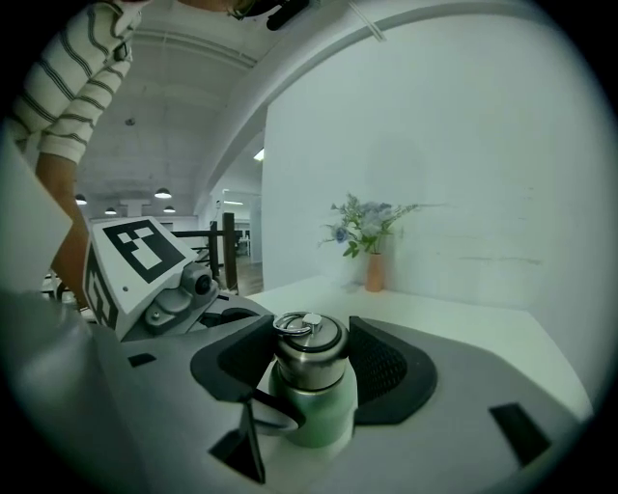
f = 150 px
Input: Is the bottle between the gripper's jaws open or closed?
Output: Closed, with its lid on
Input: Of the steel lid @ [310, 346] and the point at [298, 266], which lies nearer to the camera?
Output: the steel lid @ [310, 346]
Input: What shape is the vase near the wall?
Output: It is slim and upright, roughly like a cylinder.
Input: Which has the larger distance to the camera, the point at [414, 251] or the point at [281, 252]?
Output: the point at [281, 252]
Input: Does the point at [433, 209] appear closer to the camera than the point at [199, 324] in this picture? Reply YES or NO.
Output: NO
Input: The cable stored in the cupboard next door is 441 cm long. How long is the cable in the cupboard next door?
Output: 441 cm
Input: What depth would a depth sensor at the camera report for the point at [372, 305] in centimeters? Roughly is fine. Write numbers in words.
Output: thirty-eight centimetres
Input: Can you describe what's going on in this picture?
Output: A fisheye view shows a grey gripper with black pads around a pale green bottle with a metal top. Behind it, a vase of flowers stands on a white table against a pale wall. On the left are a black-and-white printed marker and a person's arm in a striped sleeve, with an office-like room beyond.
